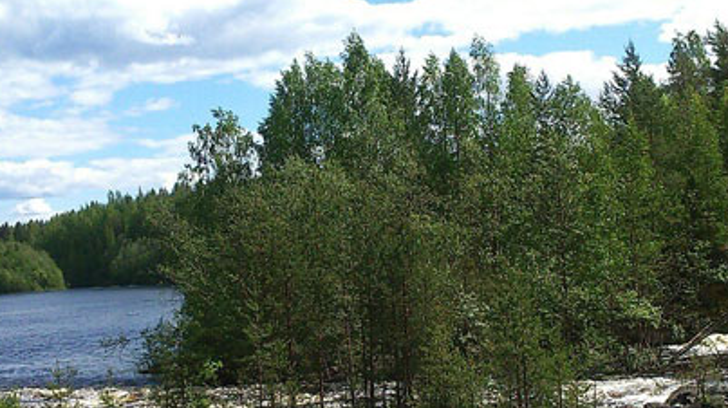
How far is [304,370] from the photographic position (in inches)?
1438

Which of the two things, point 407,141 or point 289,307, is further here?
point 407,141

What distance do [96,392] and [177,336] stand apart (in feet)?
58.7

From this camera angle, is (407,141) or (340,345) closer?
(340,345)

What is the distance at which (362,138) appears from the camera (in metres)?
59.9

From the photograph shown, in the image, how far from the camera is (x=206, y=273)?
46013 mm

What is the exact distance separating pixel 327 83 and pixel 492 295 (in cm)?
4140

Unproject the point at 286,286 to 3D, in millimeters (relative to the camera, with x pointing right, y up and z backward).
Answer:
(-2868, -3038, -33828)

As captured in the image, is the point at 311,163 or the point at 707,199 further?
the point at 311,163

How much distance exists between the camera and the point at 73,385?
52.3m

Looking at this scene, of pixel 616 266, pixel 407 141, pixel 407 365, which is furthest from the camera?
pixel 407 141

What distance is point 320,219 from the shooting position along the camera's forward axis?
37.9 m

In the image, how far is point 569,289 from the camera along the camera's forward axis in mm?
33989

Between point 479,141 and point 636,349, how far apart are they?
69.5 ft

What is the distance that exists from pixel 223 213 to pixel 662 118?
124 feet

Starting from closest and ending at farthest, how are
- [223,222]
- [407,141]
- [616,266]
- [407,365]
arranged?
[407,365] → [616,266] → [223,222] → [407,141]

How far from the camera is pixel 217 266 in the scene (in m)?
43.5

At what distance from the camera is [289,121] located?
7021 centimetres

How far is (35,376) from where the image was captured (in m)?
57.8

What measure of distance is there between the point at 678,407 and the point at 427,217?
11.1m

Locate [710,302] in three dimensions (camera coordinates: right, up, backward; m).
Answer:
(19.70, -5.66, -53.04)

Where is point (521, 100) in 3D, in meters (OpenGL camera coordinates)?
(11.03, 7.20, -66.72)

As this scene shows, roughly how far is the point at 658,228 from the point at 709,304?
6.34m
